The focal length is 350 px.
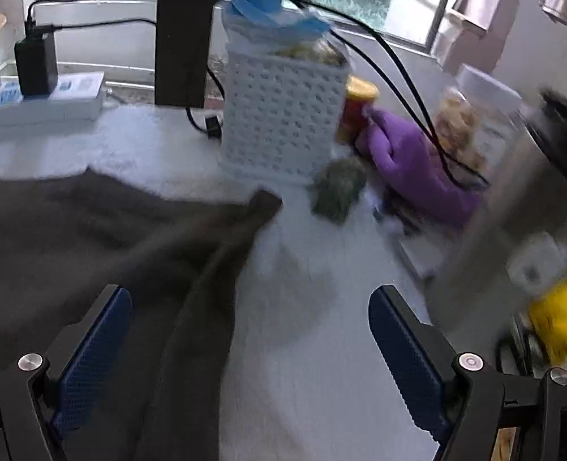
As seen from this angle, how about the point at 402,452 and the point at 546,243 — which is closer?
the point at 546,243

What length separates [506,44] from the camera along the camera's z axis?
147.7cm

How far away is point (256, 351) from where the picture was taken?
20.4 cm

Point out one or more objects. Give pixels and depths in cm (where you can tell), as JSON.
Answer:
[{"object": "white basket", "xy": [282, 115], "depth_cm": 26.4}, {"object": "steel bottle", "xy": [554, 200]}, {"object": "purple cloth", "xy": [412, 166], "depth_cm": 26.7}]

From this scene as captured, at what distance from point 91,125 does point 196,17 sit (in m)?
0.168

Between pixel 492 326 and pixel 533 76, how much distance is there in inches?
87.67

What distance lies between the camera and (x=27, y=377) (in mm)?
59

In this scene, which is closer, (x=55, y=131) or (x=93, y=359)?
(x=93, y=359)

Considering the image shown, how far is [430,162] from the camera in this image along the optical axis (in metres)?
0.268

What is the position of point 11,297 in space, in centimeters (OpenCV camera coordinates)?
(-17.5, 4.9, 17.3)

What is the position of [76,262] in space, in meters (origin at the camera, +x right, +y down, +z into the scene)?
(-0.137, 0.024, 0.202)

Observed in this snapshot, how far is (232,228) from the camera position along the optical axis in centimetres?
24.7

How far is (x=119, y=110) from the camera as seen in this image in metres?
0.346

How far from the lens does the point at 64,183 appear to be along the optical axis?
246 mm

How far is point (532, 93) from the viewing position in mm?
1660

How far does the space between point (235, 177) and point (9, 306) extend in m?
0.213

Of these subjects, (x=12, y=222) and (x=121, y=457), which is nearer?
(x=121, y=457)

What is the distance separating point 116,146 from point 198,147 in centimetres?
8.2
